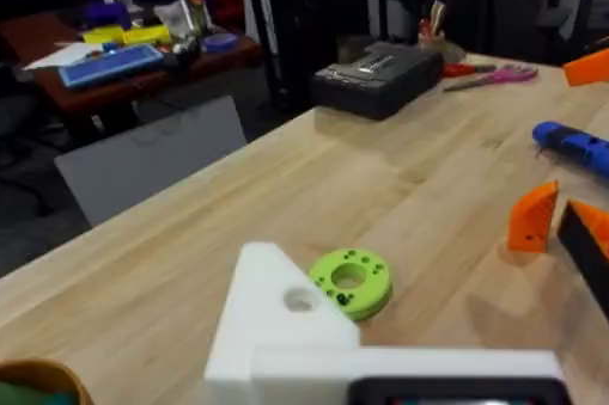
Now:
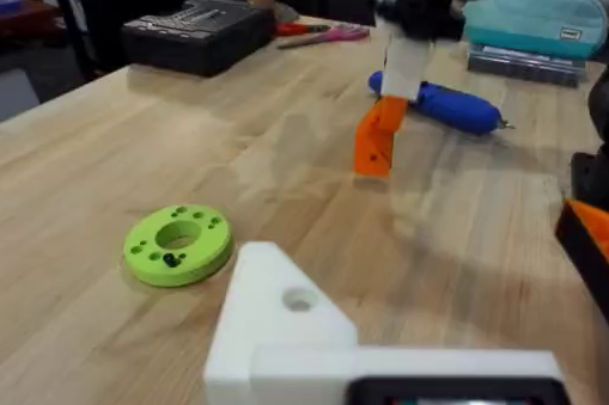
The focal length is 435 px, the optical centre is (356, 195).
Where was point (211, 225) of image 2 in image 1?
[375, 270]
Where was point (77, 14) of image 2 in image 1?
[271, 40]
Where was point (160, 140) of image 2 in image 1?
[337, 181]
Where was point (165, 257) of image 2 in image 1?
[338, 296]
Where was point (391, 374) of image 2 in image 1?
on the gripper
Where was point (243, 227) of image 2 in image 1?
[401, 275]
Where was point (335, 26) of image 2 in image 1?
[502, 67]
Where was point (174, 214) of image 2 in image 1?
[346, 256]
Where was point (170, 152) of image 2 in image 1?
[345, 193]
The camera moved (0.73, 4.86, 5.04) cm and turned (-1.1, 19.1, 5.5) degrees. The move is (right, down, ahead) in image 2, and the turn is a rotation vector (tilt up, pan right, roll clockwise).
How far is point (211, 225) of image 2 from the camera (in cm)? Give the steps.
Same point in image 1: (375, 270)
Lens distortion: small
With the camera's turn undone = (375, 270) rotated by (1.1, -19.1, -5.5) degrees = (234, 269)
Disparity in y = 269 - 225 = 44 px
Pixels from centre = 269 - 195 = 74 px
Depth = (focal length × move down - pixels from centre × move ahead) / disparity = (435 × 4.86 - 74 × 5.04) / 44 = (2114.1 - 372.96) / 44 = 1741.14 / 44 = 39.6 cm
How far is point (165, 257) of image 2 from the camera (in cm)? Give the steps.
Same point in image 1: (338, 296)
Lens distortion: small
With the camera's turn undone = (338, 296) rotated by (1.1, -19.1, -5.5) degrees = (196, 302)
Disparity in y = 302 - 257 = 45 px
Pixels from centre = 302 - 195 = 107 px
Depth = (focal length × move down - pixels from centre × move ahead) / disparity = (435 × 4.86 - 107 × 5.04) / 45 = (2114.1 - 539.28) / 45 = 1574.82 / 45 = 35.0 cm
